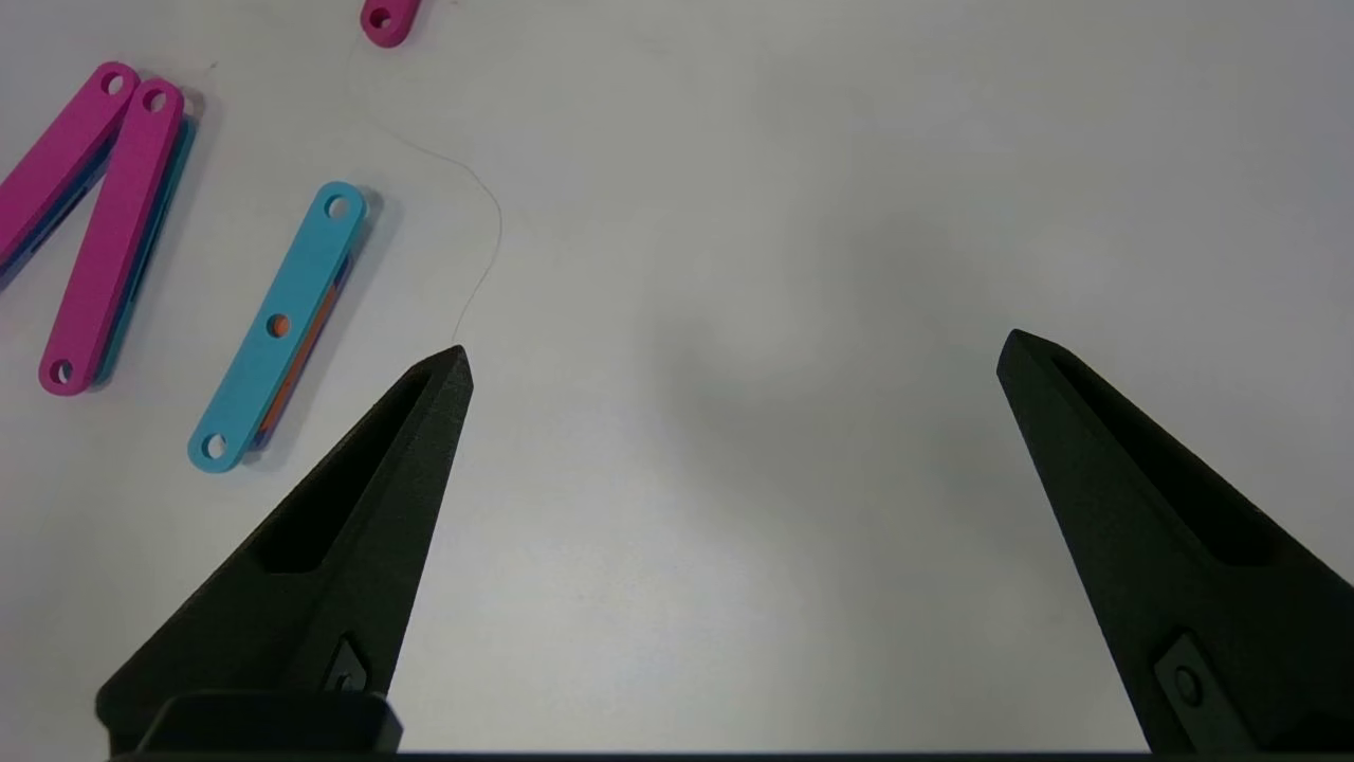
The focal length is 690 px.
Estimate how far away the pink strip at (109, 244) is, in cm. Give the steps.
Real size ≈ 12.9 cm
Opposite edges: (59, 394), (166, 81)
Size in the image = √((166 − 59)² + (394 − 81)²) = 331 px
Distance from the camera = focal length × real size ÷ size in the image = 690 × 12.9 ÷ 331 = 26.9 cm
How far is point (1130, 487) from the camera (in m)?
0.087
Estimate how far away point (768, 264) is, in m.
0.260
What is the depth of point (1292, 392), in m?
0.242
